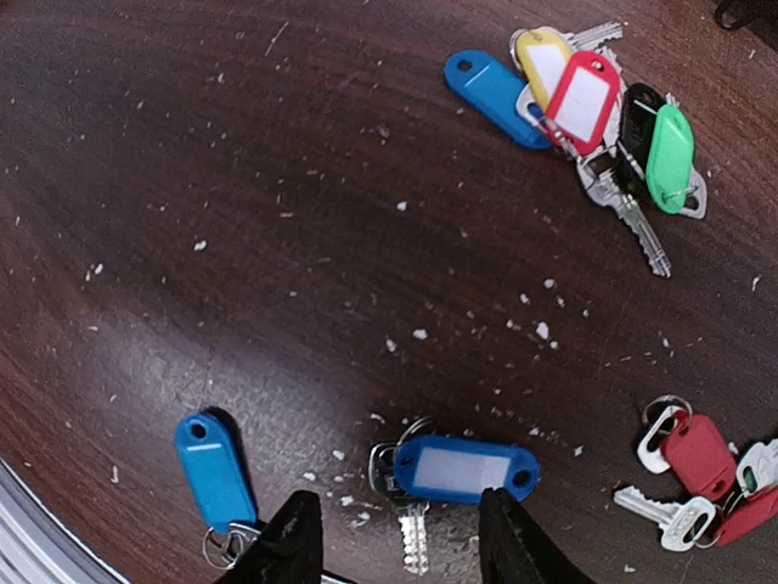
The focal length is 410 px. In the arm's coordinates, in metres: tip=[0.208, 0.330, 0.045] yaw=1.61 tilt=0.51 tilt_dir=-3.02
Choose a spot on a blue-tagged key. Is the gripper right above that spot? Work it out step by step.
Blue-tagged key: pixel (439, 469)
Where the gripper would land: (404, 473)
Error right in the picture ≈ 0.011 m
Error up in the picture ≈ 0.001 m
Picture right, in the arm's axes = (cos(yaw), sin(yaw)) = (cos(1.61), sin(1.61)) = (-0.039, 0.999)
Picture up, in the arm's axes = (-sin(yaw), cos(yaw)) = (-0.999, -0.039)
Move = error right · picture right + error up · picture up = 0.011 · (-0.039, 0.999) + 0.001 · (-0.999, -0.039) = (-0.001, 0.011) m
New position = tip + move = (0.208, 0.330) + (-0.001, 0.011) = (0.207, 0.341) m
Distance to move = √((-0.001)² + 0.011²) = 0.011 m
Lined up (within 0.02 m)? 0.011 < 0.02, so yes
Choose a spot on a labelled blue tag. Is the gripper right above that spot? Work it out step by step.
Labelled blue tag: pixel (474, 73)
Where the gripper would land: (404, 473)
Error right in the picture ≈ 0.029 m
Error up in the picture ≈ 0.134 m
Picture right, in the arm's axes = (cos(yaw), sin(yaw)) = (cos(1.61), sin(1.61)) = (-0.039, 0.999)
Picture up, in the arm's axes = (-sin(yaw), cos(yaw)) = (-0.999, -0.039)
Move = error right · picture right + error up · picture up = 0.029 · (-0.039, 0.999) + 0.134 · (-0.999, -0.039) = (-0.135, 0.024) m
New position = tip + move = (0.208, 0.330) + (-0.135, 0.024) = (0.073, 0.354) m
Distance to move = √((-0.135)² + 0.024²) = 0.137 m
Lined up (within 0.02 m)? 0.137 ≥ 0.02, so no
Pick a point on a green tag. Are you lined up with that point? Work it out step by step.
Green tag: pixel (671, 157)
Where the gripper would land: (404, 473)
Error right in the picture ≈ 0.100 m
Error up in the picture ≈ 0.102 m
Picture right, in the arm's axes = (cos(yaw), sin(yaw)) = (cos(1.61), sin(1.61)) = (-0.039, 0.999)
Picture up, in the arm's axes = (-sin(yaw), cos(yaw)) = (-0.999, -0.039)
Move = error right · picture right + error up · picture up = 0.100 · (-0.039, 0.999) + 0.102 · (-0.999, -0.039) = (-0.106, 0.096) m
New position = tip + move = (0.208, 0.330) + (-0.106, 0.096) = (0.102, 0.426) m
Distance to move = √((-0.106)² + 0.096²) = 0.143 m
Lined up (within 0.02 m)? 0.143 ≥ 0.02, so no
